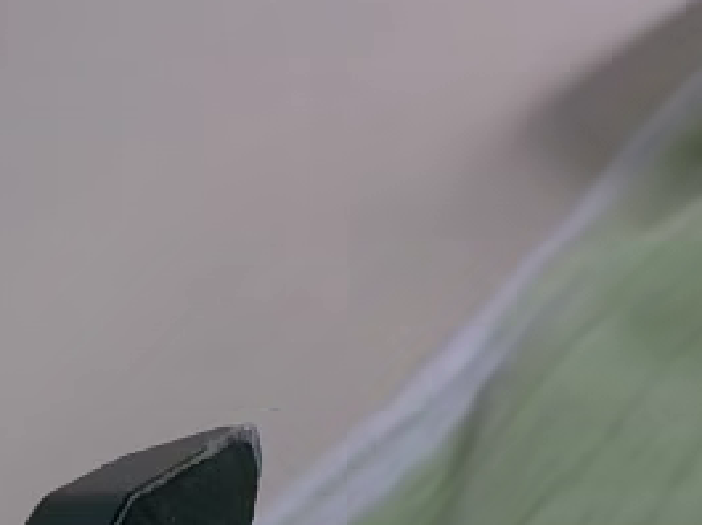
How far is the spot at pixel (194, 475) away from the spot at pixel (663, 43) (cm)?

21.4

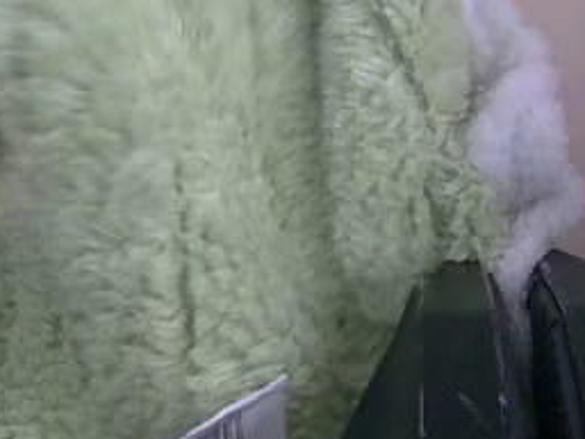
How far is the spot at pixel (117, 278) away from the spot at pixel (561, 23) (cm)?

5.4

